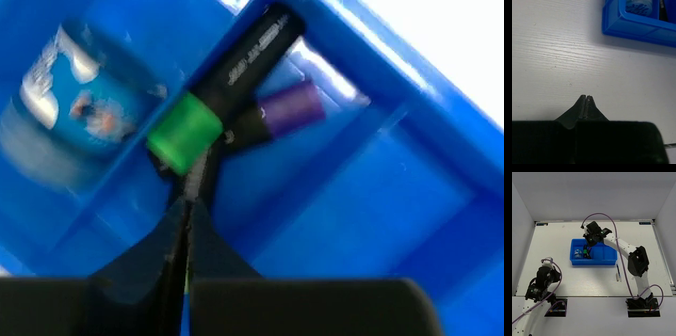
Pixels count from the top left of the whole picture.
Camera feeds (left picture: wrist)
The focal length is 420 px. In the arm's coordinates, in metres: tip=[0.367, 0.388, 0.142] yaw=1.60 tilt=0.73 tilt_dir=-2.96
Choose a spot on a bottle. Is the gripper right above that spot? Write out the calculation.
Bottle: at (73, 111)
Spot straight below the gripper: (219, 162)
Error right in the image ≈ -0.065 m
Error up in the image ≈ 0.030 m
Image right, in the arm's axes = (cos(yaw), sin(yaw)) = (cos(1.60), sin(1.60)) = (-0.029, 1.000)
Image up, in the arm's axes = (-sin(yaw), cos(yaw)) = (-1.000, -0.029)
Move = error right × image right + error up × image up = -0.065 × (-0.029, 1.000) + 0.030 × (-1.000, -0.029) = (-0.028, -0.066) m
Goal = tip + move = (0.367, 0.388) + (-0.028, -0.066) = (0.339, 0.322) m
Distance to move = √((-0.028)² + (-0.066)²) = 0.072 m
Lined up (within 0.02 m)? 0.072 ≥ 0.02, so no
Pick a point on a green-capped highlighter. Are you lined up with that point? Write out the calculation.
Green-capped highlighter: at (222, 90)
Spot straight below the gripper: (219, 162)
Error right in the image ≈ 0.003 m
Error up in the image ≈ 0.041 m
Image right, in the arm's axes = (cos(yaw), sin(yaw)) = (cos(1.60), sin(1.60)) = (-0.029, 1.000)
Image up, in the arm's axes = (-sin(yaw), cos(yaw)) = (-1.000, -0.029)
Move = error right × image right + error up × image up = 0.003 × (-0.029, 1.000) + 0.041 × (-1.000, -0.029) = (-0.041, 0.002) m
Goal = tip + move = (0.367, 0.388) + (-0.041, 0.002) = (0.326, 0.390) m
Distance to move = √((-0.041)² + 0.002²) = 0.041 m
Lined up (within 0.02 m)? 0.041 ≥ 0.02, so no
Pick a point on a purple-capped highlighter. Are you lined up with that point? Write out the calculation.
Purple-capped highlighter: at (289, 107)
Spot straight below the gripper: (219, 162)
Error right in the image ≈ 0.038 m
Error up in the image ≈ 0.032 m
Image right, in the arm's axes = (cos(yaw), sin(yaw)) = (cos(1.60), sin(1.60)) = (-0.029, 1.000)
Image up, in the arm's axes = (-sin(yaw), cos(yaw)) = (-1.000, -0.029)
Move = error right × image right + error up × image up = 0.038 × (-0.029, 1.000) + 0.032 × (-1.000, -0.029) = (-0.033, 0.037) m
Goal = tip + move = (0.367, 0.388) + (-0.033, 0.037) = (0.334, 0.425) m
Distance to move = √((-0.033)² + 0.037²) = 0.050 m
Lined up (within 0.02 m)? 0.050 ≥ 0.02, so no
